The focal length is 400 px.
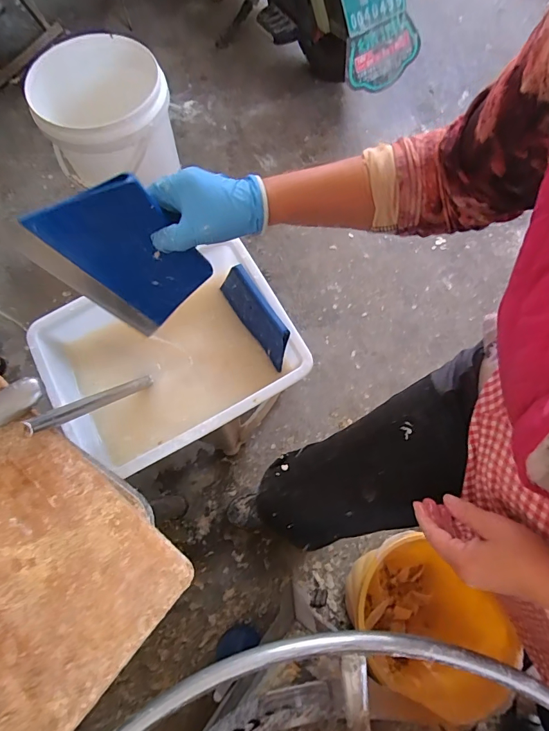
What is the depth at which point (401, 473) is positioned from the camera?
444mm

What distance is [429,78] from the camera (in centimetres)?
128.2

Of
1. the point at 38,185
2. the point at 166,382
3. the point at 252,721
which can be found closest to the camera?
the point at 252,721

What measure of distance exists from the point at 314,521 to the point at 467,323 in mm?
811

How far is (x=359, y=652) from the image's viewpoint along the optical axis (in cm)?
36.6

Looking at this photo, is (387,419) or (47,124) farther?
(47,124)

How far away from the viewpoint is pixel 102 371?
2.121 ft

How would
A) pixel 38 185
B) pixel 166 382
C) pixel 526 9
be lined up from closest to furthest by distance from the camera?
pixel 166 382, pixel 38 185, pixel 526 9

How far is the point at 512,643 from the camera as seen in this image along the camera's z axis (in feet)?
1.957

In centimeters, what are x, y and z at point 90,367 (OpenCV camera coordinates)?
(-29.9, 0.4, 64.3)

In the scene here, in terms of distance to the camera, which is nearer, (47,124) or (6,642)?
(6,642)

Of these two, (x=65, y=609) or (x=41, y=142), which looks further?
(x=41, y=142)

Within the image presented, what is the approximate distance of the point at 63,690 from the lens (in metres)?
0.335

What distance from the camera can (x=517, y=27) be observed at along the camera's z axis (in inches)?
55.48

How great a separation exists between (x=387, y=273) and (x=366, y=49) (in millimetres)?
566

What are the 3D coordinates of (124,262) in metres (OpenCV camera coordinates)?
(-0.154, -0.106, 0.405)

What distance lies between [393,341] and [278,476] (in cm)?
63.4

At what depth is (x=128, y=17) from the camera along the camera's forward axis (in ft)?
5.031

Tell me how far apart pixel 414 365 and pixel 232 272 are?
1.966 feet

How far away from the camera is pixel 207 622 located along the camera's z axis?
81.6cm

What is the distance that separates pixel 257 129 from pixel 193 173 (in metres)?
1.032

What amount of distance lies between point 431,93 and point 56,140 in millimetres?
1153

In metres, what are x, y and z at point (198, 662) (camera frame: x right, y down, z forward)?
(-0.156, 0.607, 0.808)
